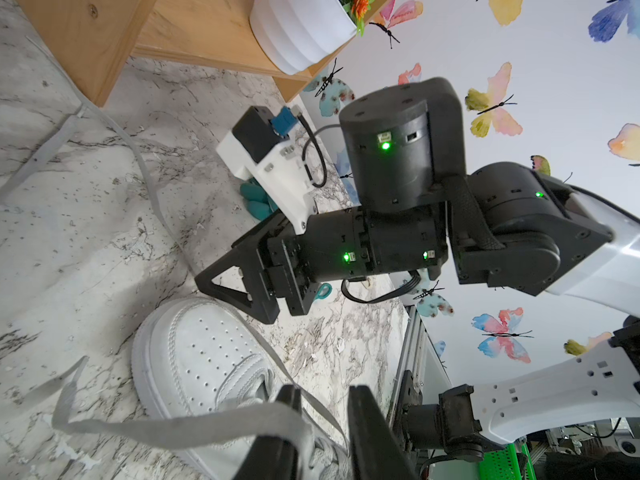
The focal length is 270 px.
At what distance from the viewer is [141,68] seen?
30.6cm

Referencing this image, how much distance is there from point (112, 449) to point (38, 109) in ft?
0.808

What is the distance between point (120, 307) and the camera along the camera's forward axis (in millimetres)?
214

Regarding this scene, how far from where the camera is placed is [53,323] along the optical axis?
182 mm

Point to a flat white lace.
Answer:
[185, 428]

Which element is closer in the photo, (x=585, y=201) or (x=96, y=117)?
(x=585, y=201)

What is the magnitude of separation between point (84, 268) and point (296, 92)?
0.445 metres

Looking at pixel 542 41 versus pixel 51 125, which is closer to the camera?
pixel 51 125

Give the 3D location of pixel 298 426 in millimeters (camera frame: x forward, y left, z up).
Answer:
(70, 6, -46)

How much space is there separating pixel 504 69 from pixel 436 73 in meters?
0.119

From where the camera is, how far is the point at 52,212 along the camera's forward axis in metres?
0.202

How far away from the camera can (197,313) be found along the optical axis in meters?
0.209

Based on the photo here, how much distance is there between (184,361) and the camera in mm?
187

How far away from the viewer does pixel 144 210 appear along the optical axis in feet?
0.836

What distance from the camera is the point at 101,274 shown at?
212 mm

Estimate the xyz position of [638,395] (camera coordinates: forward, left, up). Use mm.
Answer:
(251, -307, -140)

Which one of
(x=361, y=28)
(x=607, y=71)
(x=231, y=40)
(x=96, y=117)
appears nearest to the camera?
(x=96, y=117)

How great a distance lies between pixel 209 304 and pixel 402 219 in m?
0.163
